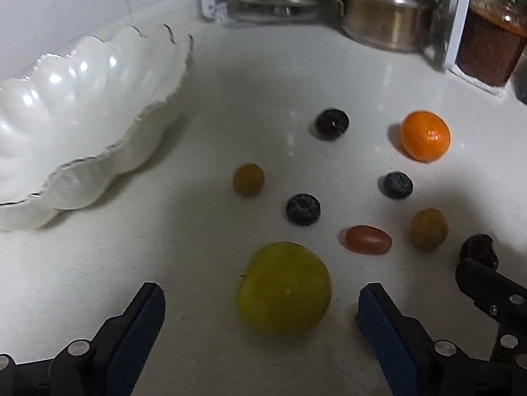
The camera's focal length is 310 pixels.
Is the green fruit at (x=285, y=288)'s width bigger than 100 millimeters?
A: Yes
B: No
B
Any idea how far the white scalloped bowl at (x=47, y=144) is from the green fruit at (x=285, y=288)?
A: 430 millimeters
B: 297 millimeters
B
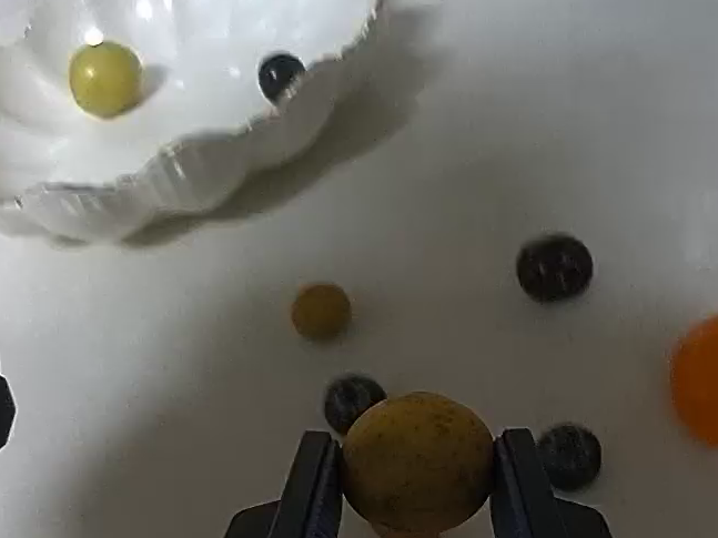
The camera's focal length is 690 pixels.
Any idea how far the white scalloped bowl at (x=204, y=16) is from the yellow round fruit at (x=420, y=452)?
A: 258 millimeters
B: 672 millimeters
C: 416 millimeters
C
